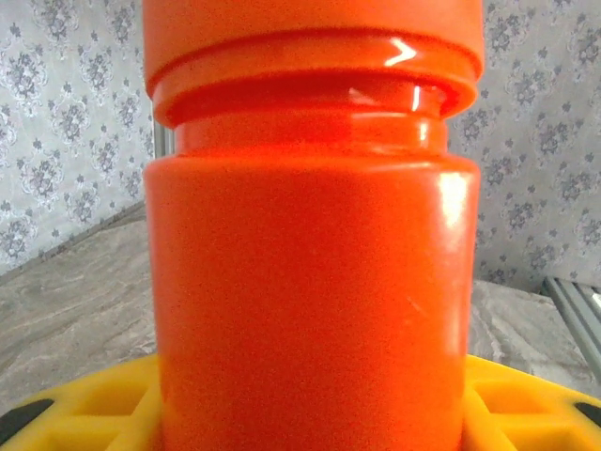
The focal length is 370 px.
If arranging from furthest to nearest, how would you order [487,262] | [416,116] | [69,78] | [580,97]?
[487,262] → [580,97] → [69,78] → [416,116]

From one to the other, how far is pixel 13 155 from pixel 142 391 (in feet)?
1.67

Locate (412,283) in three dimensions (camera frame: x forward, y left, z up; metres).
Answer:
(0.049, -0.014, -0.008)

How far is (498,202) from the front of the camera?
61.4cm

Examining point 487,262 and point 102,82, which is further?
point 487,262

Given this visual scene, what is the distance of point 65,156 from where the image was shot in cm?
51.7

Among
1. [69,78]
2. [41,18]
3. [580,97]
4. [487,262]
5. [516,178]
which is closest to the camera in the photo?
[41,18]

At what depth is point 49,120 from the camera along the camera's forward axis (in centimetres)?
48.1

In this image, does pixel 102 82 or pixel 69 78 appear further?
pixel 102 82

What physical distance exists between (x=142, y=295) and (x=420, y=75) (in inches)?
18.61

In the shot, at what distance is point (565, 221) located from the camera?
59.7 cm

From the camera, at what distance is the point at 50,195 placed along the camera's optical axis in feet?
1.66

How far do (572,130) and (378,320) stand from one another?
0.65m

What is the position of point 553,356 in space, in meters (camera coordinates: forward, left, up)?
(0.456, -0.311, -0.163)

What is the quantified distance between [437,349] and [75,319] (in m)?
0.45

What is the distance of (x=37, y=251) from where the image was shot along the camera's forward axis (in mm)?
502

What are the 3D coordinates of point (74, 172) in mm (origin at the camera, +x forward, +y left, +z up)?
(537, 339, 79)

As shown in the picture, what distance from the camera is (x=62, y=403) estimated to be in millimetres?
62

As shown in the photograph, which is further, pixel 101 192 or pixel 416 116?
pixel 101 192

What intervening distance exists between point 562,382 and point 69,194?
0.69 m

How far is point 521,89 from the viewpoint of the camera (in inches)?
21.39

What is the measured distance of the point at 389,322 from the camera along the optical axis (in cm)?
4.9

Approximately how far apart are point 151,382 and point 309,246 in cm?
4.7
